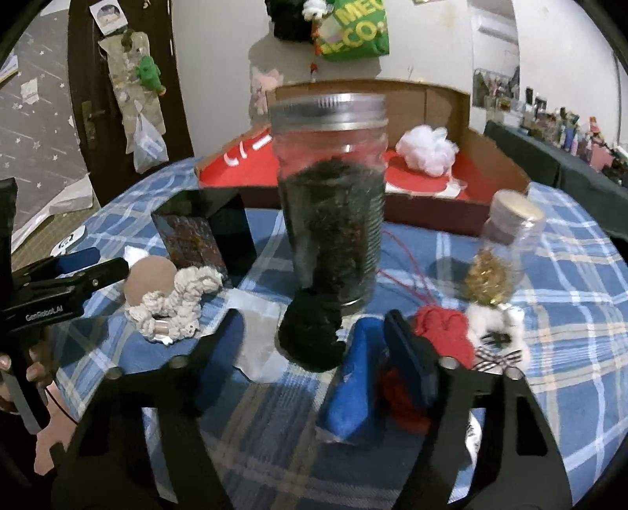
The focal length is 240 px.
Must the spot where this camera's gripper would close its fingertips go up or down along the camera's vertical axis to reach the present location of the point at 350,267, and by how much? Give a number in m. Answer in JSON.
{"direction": "up", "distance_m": 0.027}

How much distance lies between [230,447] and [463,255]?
0.220 meters

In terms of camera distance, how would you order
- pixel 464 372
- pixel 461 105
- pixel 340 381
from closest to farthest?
pixel 464 372 < pixel 340 381 < pixel 461 105

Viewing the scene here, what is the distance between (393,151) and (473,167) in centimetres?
16.5

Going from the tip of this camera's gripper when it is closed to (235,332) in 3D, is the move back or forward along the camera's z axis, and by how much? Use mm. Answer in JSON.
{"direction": "back", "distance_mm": 29}

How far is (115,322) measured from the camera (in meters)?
0.149

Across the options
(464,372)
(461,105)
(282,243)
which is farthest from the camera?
(461,105)

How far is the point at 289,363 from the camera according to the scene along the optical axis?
0.426 feet

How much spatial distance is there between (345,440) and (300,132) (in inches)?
5.40

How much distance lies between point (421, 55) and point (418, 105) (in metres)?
0.902

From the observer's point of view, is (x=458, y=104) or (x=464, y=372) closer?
(x=464, y=372)

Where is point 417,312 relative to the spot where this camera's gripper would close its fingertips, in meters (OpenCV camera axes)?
(0.061, 0.000, 0.001)

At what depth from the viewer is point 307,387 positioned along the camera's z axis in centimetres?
11.8

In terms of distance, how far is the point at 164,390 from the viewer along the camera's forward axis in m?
0.056

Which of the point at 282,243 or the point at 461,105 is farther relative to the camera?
the point at 461,105

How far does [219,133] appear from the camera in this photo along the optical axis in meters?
1.391

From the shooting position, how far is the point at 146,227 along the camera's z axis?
0.910 ft

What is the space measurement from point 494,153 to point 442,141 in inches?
3.95

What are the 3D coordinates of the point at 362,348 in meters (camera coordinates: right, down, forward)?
(0.028, 0.053, 0.123)

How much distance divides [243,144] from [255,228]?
18.2 centimetres

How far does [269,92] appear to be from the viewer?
1.260ft

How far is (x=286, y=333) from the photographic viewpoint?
0.125 metres

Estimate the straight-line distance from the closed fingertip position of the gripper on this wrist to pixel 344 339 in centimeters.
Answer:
2.8

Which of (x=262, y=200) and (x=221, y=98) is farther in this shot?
(x=221, y=98)

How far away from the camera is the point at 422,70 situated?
852 mm

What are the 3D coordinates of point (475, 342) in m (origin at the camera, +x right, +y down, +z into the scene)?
(0.097, 0.055, 0.113)

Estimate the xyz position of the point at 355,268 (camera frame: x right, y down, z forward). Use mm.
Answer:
(24, 10, 132)
